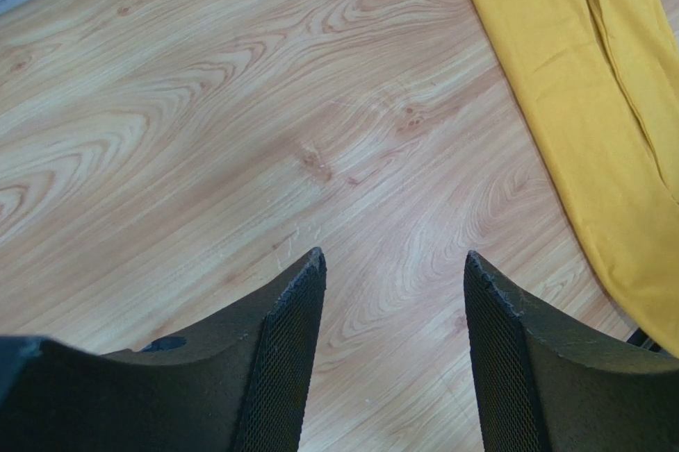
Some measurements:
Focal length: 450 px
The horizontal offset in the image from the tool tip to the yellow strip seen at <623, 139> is 8.7 in to the right.
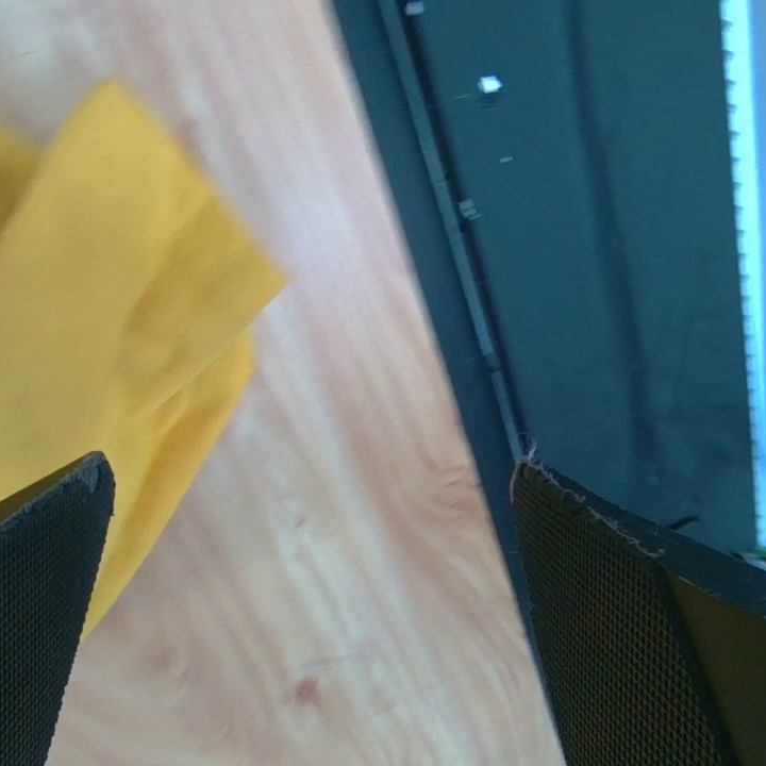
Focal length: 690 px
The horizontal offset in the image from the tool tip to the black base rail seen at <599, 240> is 4.6 in to the right.
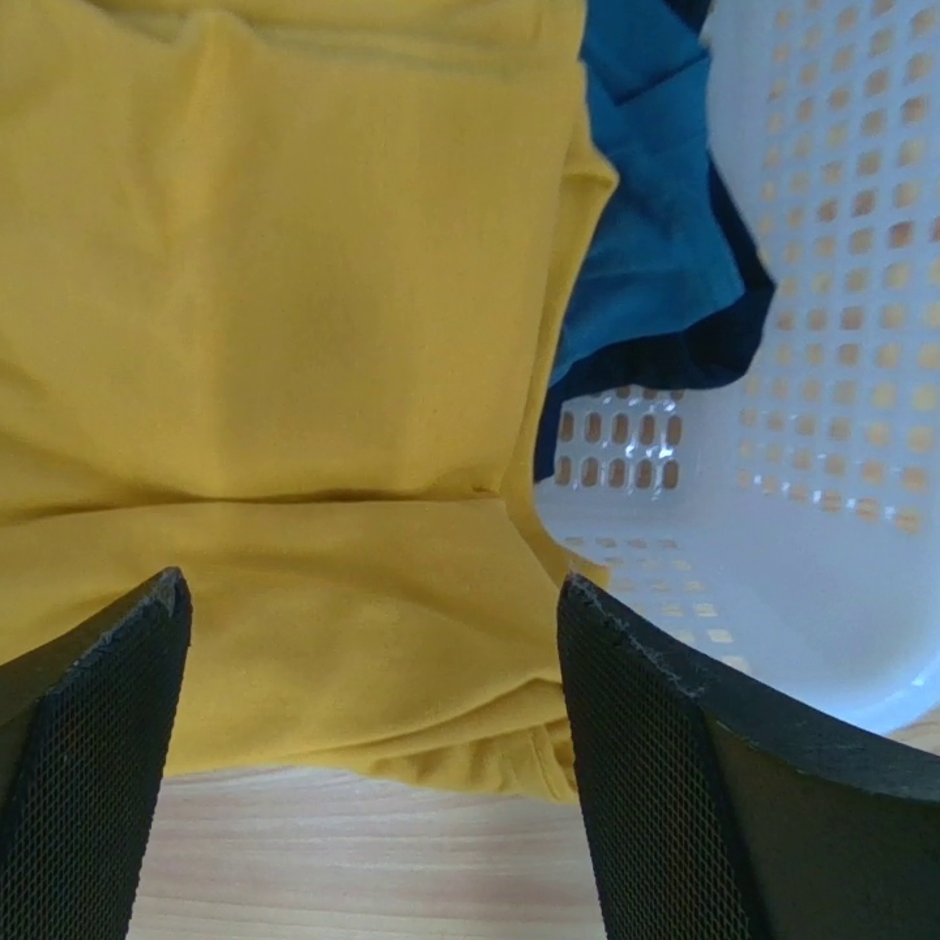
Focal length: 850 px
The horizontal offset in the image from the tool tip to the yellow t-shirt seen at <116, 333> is 2.2 in to the left.
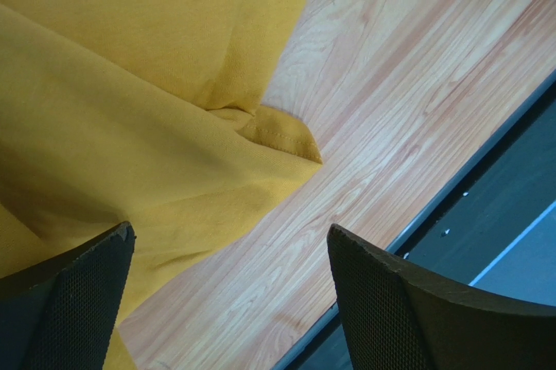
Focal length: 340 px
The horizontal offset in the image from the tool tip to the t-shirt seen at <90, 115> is 2.3 in to the left.
